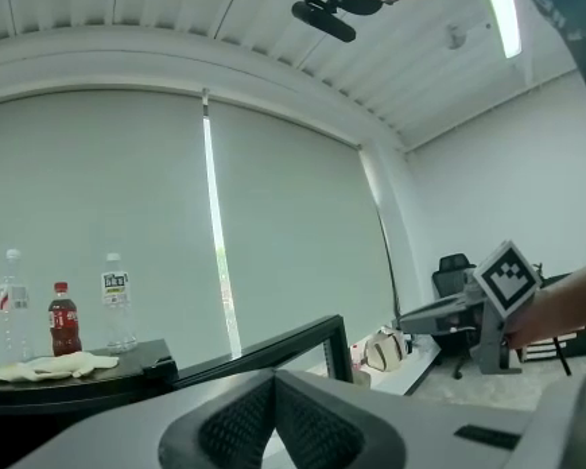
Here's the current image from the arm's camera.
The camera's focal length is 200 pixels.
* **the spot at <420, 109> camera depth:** 2.3 m.
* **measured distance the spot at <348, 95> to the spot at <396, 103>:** 0.7 m.
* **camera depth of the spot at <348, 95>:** 2.1 m.
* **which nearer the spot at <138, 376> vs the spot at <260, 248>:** The spot at <138, 376>.
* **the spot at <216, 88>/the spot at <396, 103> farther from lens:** The spot at <396, 103>.
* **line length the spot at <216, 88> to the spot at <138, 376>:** 1.8 m.
